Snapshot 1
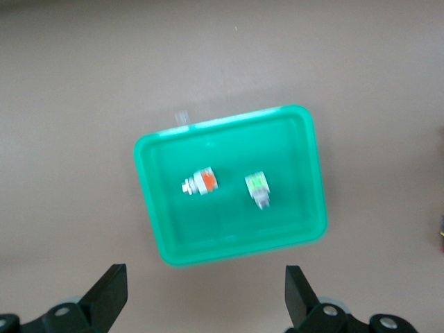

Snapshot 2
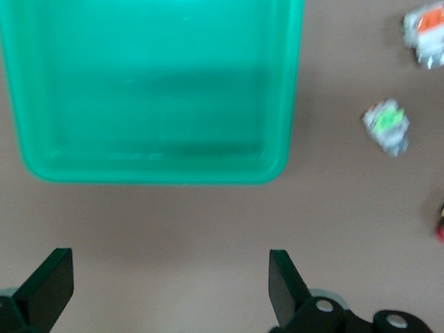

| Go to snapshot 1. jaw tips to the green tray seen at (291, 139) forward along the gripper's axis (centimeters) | 35.6 |
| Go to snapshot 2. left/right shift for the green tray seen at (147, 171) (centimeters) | left: 5.0 |
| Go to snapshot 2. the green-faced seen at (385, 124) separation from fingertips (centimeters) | 36.6 |
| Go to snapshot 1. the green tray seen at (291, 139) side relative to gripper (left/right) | right |
